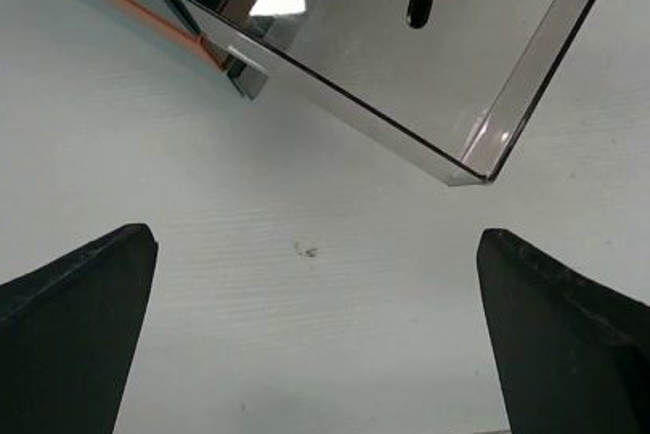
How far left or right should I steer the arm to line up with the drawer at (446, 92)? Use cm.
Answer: Right 8.3 centimeters.
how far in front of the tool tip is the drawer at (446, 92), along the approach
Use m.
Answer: 0.251 meters.
